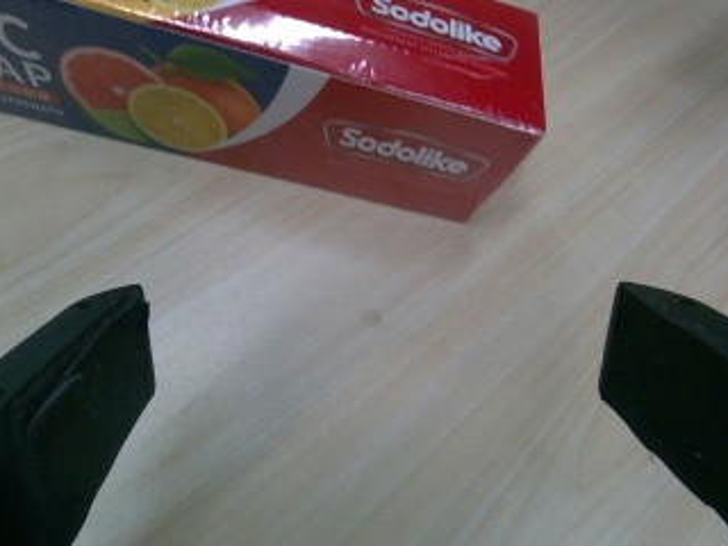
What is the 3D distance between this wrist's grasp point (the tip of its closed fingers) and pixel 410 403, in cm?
5.4

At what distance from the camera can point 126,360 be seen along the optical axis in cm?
7.9

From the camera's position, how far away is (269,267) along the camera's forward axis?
0.159m

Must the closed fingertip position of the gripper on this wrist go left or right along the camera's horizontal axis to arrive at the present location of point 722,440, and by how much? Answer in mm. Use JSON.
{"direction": "right", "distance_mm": 50}

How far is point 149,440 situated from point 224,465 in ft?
0.070

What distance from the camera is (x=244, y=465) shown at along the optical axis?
0.134 meters

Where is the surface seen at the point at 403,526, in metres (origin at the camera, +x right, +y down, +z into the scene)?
(0.011, 0.072, 0.140)

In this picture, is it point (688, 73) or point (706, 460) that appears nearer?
point (706, 460)

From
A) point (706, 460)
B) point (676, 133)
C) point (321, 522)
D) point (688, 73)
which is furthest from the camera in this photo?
point (688, 73)

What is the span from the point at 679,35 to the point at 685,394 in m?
0.277

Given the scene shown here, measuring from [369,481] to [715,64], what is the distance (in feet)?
0.940

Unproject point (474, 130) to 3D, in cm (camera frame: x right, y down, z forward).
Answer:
(3.2, -4.1, 14.6)

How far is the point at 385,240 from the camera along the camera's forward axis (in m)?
0.176

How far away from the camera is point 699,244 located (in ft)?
0.715

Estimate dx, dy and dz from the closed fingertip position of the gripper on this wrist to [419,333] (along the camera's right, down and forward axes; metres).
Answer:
(0.017, 0.012, 0.051)

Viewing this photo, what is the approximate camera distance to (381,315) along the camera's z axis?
164 mm

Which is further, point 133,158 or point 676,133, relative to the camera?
point 676,133

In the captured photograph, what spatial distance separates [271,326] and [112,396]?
0.078m

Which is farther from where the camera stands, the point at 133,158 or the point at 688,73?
the point at 688,73

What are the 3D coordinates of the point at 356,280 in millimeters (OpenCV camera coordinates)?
(-3, 3, 166)

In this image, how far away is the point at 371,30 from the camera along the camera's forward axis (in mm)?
141

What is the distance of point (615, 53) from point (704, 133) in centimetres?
5.8

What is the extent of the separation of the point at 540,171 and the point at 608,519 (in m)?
0.129

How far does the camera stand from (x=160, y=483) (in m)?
0.127

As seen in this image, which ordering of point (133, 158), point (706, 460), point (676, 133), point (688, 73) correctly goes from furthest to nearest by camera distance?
point (688, 73)
point (676, 133)
point (133, 158)
point (706, 460)

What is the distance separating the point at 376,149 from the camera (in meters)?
0.156

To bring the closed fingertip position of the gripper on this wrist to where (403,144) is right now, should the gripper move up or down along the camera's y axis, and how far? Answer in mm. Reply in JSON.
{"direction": "up", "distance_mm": 47}
